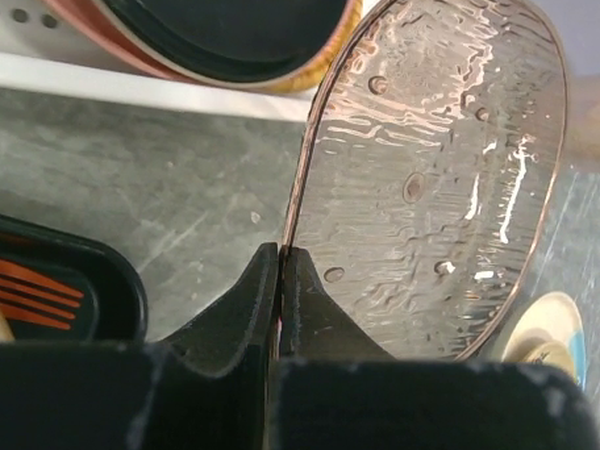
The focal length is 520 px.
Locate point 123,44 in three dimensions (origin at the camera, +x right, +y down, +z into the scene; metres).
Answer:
(-0.066, -0.068, 0.189)

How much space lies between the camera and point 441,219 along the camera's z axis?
0.20 metres

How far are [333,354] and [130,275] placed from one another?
0.605 feet

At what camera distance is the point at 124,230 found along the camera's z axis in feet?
0.86

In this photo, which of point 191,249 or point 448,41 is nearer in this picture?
point 448,41

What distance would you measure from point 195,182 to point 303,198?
0.15m

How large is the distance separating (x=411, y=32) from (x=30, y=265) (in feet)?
0.61

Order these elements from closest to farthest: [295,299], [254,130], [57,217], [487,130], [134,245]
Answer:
[295,299] < [487,130] < [57,217] < [134,245] < [254,130]

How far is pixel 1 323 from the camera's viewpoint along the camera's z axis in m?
0.20

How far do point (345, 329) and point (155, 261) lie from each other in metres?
0.20

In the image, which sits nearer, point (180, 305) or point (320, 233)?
point (320, 233)

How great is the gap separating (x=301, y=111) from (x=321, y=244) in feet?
0.25

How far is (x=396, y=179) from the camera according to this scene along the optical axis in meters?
0.18

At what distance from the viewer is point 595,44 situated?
48.3cm

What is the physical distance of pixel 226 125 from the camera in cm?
29.5

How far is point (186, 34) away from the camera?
0.20 meters

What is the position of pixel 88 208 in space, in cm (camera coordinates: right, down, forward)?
(-10.2, -0.8, 24.9)

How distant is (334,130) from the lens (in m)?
0.15

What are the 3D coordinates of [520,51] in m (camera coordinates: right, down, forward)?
(0.084, -0.066, 0.189)

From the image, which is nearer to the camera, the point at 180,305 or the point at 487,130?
the point at 487,130

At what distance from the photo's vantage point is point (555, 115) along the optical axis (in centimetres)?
20.7

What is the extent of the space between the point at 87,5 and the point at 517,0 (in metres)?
0.15

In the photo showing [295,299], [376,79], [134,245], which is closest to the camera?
[295,299]
